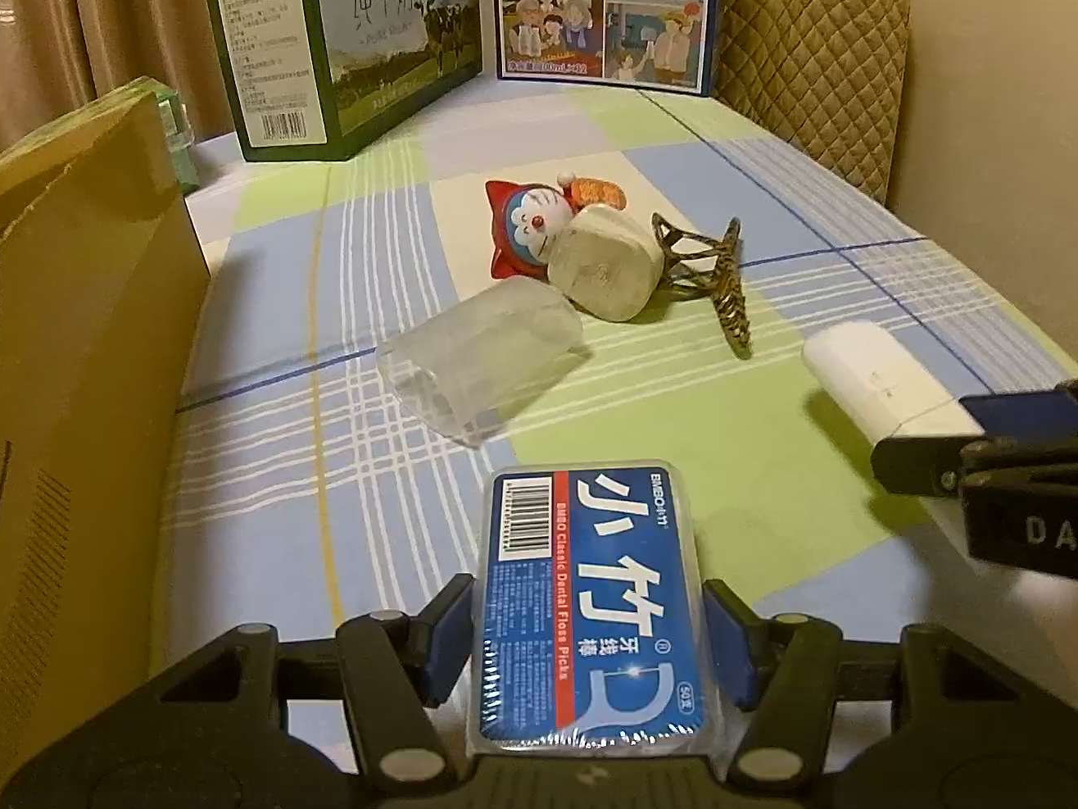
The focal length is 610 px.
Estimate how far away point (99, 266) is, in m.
0.17
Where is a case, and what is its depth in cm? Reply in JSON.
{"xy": [877, 384], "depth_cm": 19.6}
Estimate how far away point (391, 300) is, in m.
0.30
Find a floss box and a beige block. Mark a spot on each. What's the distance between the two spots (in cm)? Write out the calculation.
Floss box: at (587, 601), depth ≈ 13.5 cm
Beige block: at (604, 273), depth ≈ 27.0 cm
Difference across the image ≈ 11.2 cm
Depth difference = 27.0 − 13.5 = 13.5 cm
Distance = √(difference across the image² + depth difference²) = √(11.2² + 13.5²) = 17.5 cm
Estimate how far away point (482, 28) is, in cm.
55.7
